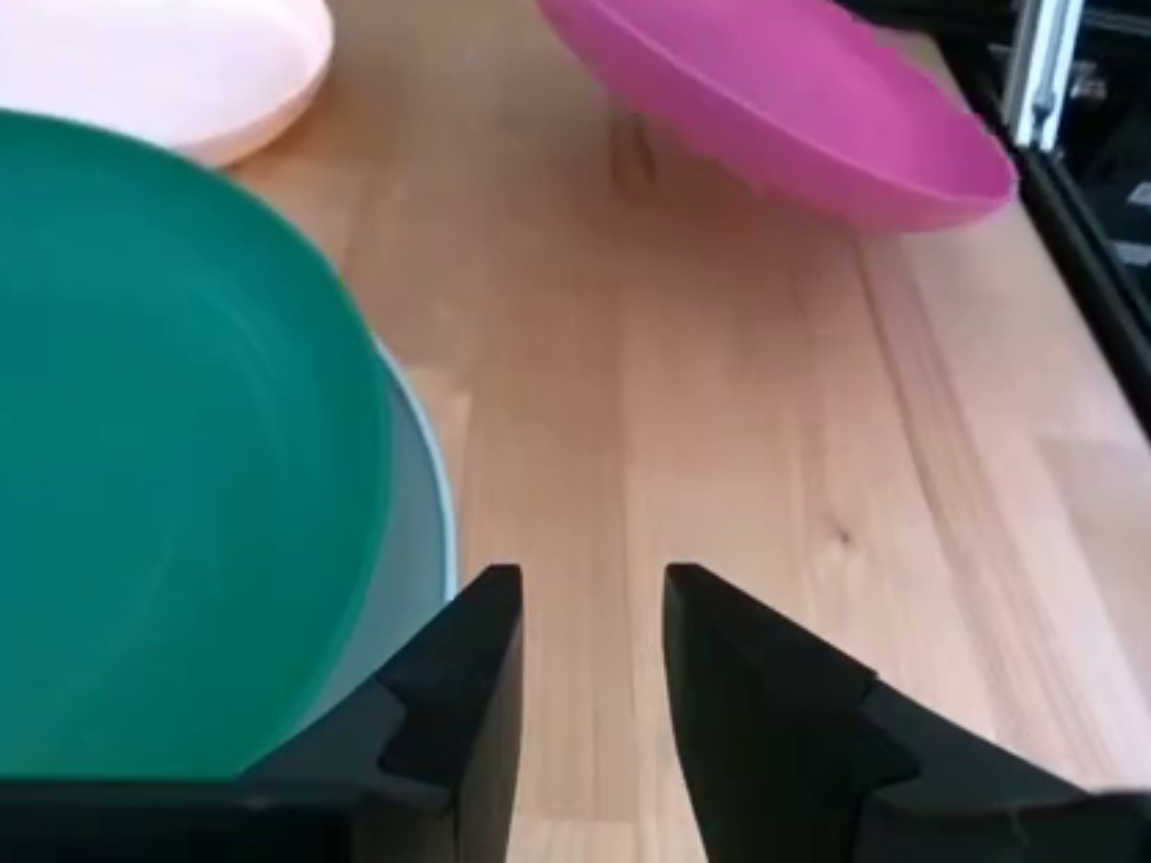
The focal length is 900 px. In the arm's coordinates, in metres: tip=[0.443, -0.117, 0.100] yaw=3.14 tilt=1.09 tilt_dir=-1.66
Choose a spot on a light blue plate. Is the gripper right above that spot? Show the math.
Light blue plate: pixel (424, 502)
Where the gripper would land: (478, 861)
Gap right in the picture ~ -0.017 m
Gap up in the picture ~ 0.077 m
Picture right, in the arm's axes = (cos(yaw), sin(yaw)) = (cos(3.14), sin(3.14)) = (-1.000, 0.002)
Picture up, in the arm's axes = (-sin(yaw), cos(yaw)) = (-0.002, -1.000)
Move = gap right * picture right + gap up * picture up = -0.017 * (-1.000, 0.002) + 0.077 * (-0.002, -1.000) = (0.017, -0.077) m
Target = tip + move = (0.443, -0.117) + (0.017, -0.077) = (0.460, -0.194) m
Distance to move = sqrt(0.017**2 + (-0.077)**2) = 0.079 m
Lined up (within 0.02 m)? 0.079 >= 0.02, so no
